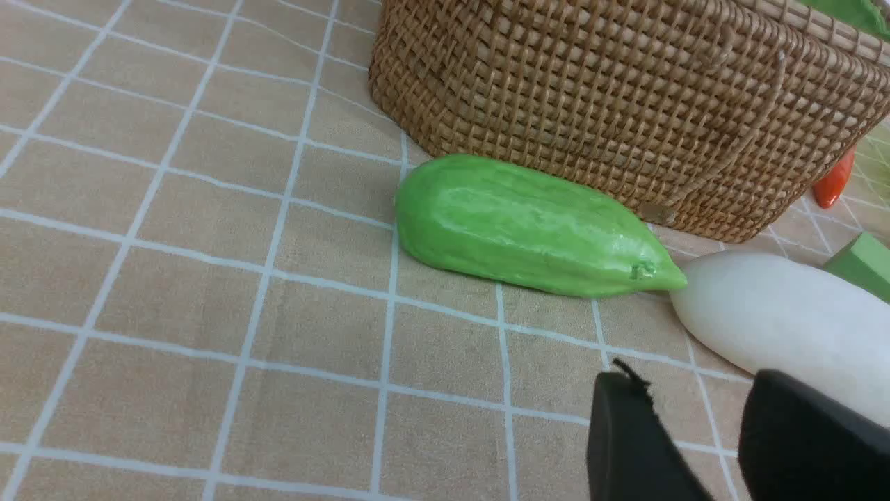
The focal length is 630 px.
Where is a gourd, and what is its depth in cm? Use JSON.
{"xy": [502, 223], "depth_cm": 24.1}
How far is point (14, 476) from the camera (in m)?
0.159
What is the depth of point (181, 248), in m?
0.225
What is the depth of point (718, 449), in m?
0.267
